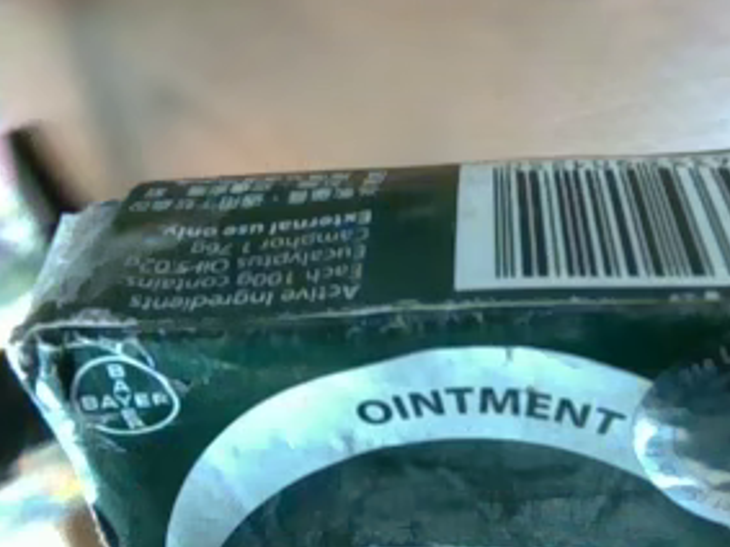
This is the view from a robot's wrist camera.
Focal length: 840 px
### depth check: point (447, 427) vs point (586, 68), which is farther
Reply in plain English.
Point (586, 68) is deeper.

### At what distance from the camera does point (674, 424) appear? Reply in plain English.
60 mm.

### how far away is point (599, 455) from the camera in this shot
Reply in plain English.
Point (599, 455) sits about 62 mm away.

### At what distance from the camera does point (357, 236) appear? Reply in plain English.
It's roughly 69 mm from the lens.

